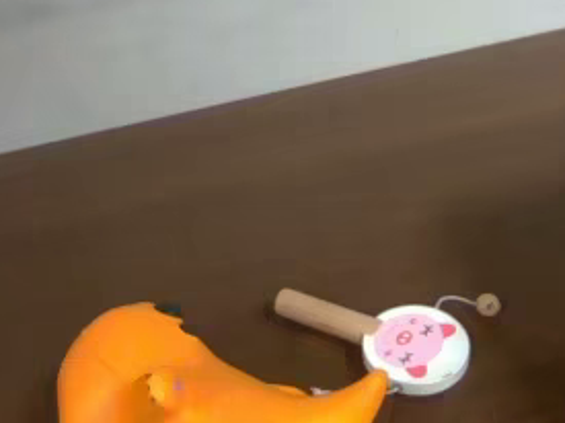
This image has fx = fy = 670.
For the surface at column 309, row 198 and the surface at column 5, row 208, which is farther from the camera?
The surface at column 5, row 208.
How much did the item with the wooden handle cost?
The photo can't show its price.
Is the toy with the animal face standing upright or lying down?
Lying down.
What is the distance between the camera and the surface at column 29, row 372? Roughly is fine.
37cm.
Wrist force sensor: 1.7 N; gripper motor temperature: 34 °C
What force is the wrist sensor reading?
1.7 N
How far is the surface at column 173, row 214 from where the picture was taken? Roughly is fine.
48cm.
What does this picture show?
A wooden-handled rattle drum with a pink pig face lies on a dark brown surface, with a smooth orange object in front of it and a pale grey area behind.
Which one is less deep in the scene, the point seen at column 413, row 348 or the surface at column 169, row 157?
The point seen at column 413, row 348.
